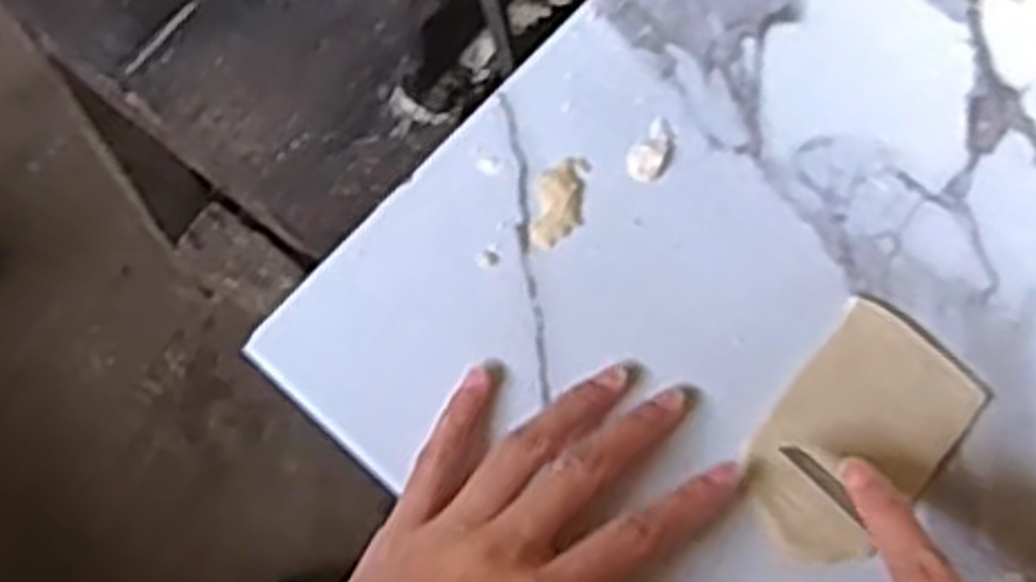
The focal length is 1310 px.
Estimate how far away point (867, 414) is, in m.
0.447
